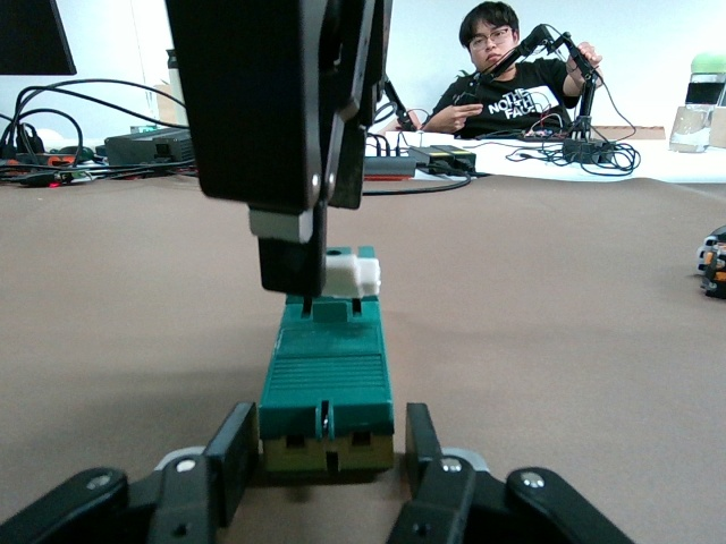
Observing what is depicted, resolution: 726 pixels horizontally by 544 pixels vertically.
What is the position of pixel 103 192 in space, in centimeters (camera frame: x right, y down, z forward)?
(-35.0, -11.4, 58.2)

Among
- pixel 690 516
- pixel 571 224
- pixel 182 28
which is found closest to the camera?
pixel 182 28

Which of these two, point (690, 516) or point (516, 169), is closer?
point (690, 516)

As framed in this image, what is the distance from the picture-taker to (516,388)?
19.4 centimetres

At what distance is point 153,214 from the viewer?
472mm

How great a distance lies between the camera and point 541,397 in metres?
0.19

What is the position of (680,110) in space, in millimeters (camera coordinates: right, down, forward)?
(719, -382, 998)

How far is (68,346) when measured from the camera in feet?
0.75

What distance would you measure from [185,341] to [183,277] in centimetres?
9.4

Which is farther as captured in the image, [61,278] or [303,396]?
[61,278]

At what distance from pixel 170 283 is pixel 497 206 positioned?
1.185 feet

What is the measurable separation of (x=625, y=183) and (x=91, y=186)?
2.509ft

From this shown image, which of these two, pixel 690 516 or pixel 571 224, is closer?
pixel 690 516

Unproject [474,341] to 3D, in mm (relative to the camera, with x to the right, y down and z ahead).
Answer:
(57, 34, 230)

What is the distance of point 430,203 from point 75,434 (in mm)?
424

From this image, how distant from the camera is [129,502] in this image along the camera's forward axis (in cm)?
10.6

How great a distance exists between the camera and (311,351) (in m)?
0.17

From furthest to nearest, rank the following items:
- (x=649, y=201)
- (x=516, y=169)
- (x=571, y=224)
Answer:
1. (x=516, y=169)
2. (x=649, y=201)
3. (x=571, y=224)

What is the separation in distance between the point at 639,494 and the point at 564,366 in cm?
7.3

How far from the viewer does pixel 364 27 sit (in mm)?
133

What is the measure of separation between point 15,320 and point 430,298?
24.6 centimetres

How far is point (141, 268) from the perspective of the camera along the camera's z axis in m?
0.33

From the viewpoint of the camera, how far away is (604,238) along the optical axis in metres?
0.39
